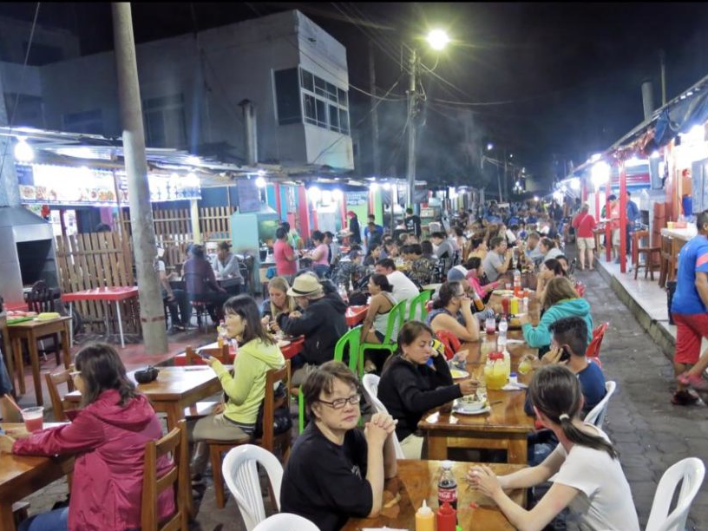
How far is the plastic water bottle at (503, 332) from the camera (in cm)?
575.0
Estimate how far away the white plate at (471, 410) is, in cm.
408.6
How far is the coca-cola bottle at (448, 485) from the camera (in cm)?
256.6
